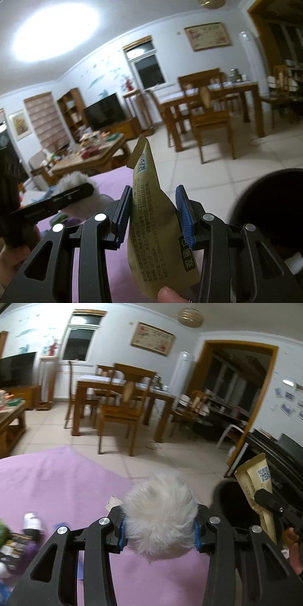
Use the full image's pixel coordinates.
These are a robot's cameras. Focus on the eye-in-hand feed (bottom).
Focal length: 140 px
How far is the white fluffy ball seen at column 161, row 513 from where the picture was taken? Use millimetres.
Approximately 91 mm
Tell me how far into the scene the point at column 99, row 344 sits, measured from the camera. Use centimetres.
Approximately 239.1 cm
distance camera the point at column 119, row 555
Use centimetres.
Approximately 16.1 cm
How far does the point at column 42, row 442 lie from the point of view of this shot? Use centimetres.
Approximately 143.0 cm
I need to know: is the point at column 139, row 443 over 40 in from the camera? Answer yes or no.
Yes
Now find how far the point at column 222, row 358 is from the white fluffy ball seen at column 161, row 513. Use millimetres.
Approximately 5069 mm
